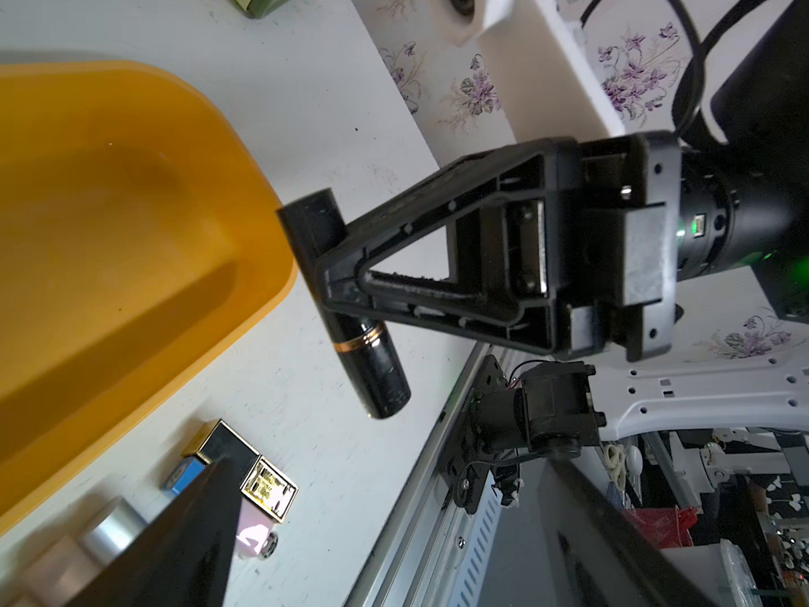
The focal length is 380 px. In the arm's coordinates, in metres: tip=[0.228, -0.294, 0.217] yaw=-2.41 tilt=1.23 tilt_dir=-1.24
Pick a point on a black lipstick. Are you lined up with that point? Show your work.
Black lipstick: pixel (375, 365)
Where the gripper would land if lowered vertically: (139, 505)
Error right in the picture ≈ 0.007 m
Error up in the picture ≈ 0.034 m
Picture right, in the arm's axes = (cos(yaw), sin(yaw)) = (cos(-2.41), sin(-2.41)) = (-0.744, -0.668)
Picture up, in the arm's axes = (-sin(yaw), cos(yaw)) = (0.668, -0.744)
Move = error right × picture right + error up × picture up = 0.007 × (-0.744, -0.668) + 0.034 × (0.668, -0.744) = (0.018, -0.030) m
Target = tip + move = (0.228, -0.294) + (0.018, -0.030) = (0.246, -0.324) m
Distance to move = √(0.018² + (-0.030)²) = 0.035 m
Lined up (within 0.02 m)? 0.035 ≥ 0.02, so no
